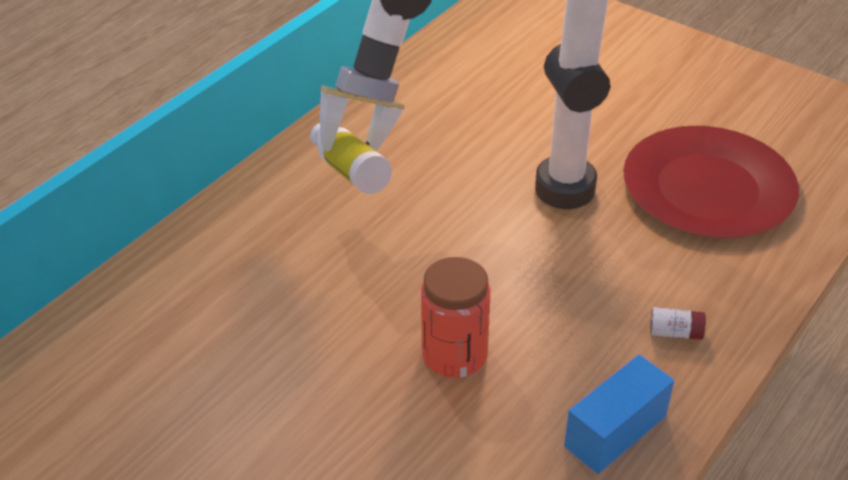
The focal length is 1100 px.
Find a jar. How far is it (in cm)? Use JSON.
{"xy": [455, 316], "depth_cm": 119.4}
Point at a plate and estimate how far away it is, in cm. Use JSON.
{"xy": [711, 181], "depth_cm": 151.3}
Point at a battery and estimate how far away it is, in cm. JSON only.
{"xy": [677, 323], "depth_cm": 129.2}
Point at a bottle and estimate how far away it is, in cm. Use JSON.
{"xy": [355, 161], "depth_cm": 128.9}
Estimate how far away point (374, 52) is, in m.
1.295
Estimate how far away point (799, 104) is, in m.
1.644
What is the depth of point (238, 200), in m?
1.500
